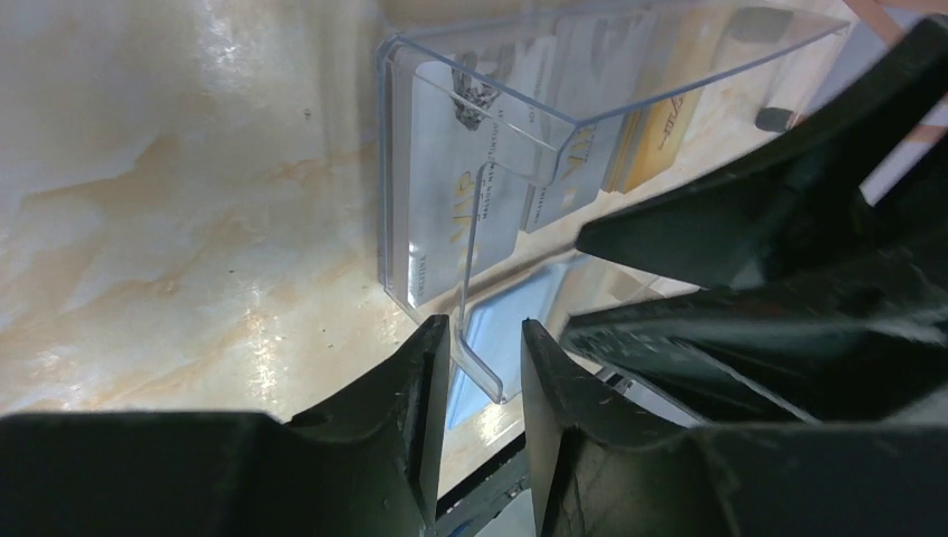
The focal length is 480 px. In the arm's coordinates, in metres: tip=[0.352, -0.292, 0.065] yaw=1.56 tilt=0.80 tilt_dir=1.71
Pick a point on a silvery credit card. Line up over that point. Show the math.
Silvery credit card: at (465, 148)
Going straight down, the gripper lands at: (413, 277)
Offset right in the picture ~ 0.024 m
Offset up in the picture ~ 0.042 m
Picture right, in the arm's axes = (cos(yaw), sin(yaw)) = (cos(1.56), sin(1.56)) = (0.011, 1.000)
Picture up, in the arm's axes = (-sin(yaw), cos(yaw)) = (-1.000, 0.011)
Move = offset right * picture right + offset up * picture up = 0.024 * (0.011, 1.000) + 0.042 * (-1.000, 0.011) = (-0.042, 0.024) m
Goal = tip + move = (0.352, -0.292) + (-0.042, 0.024) = (0.310, -0.268) m
Distance to move = sqrt((-0.042)**2 + 0.024**2) = 0.048 m
Lined up before moving (within 0.02 m)? 0.048 >= 0.02, so no
